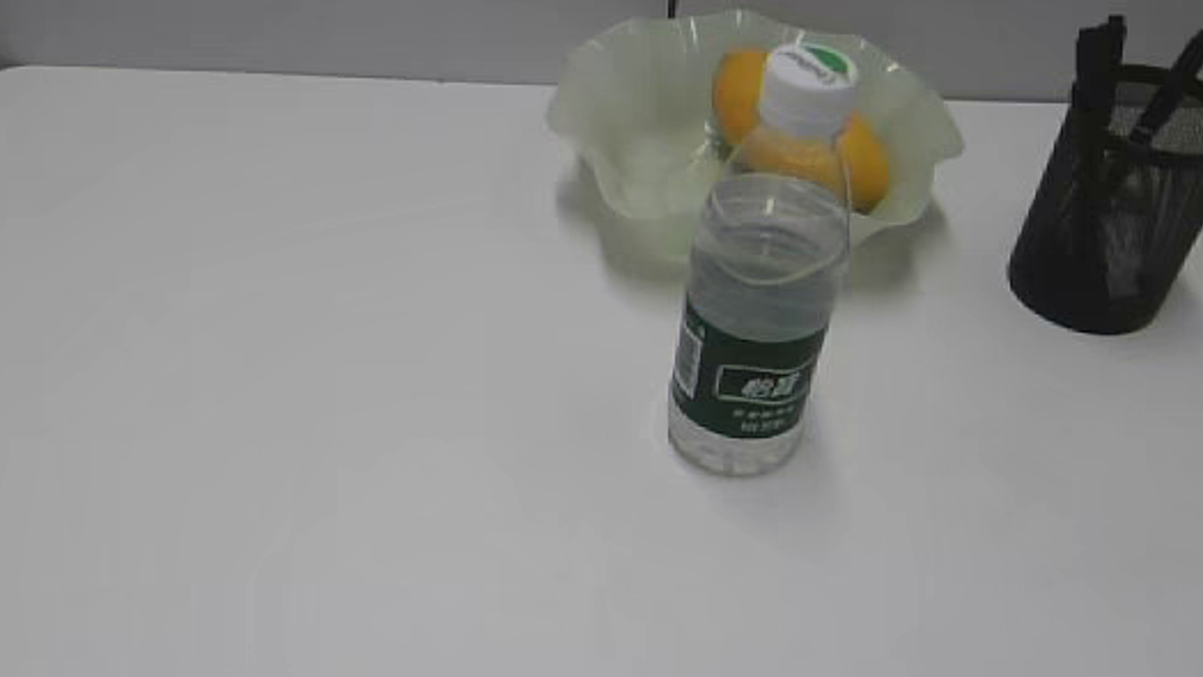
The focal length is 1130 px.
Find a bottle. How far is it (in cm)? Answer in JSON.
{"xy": [772, 248], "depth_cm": 40.3}
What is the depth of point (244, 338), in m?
0.512
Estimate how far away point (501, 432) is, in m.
0.487
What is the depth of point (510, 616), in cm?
42.3
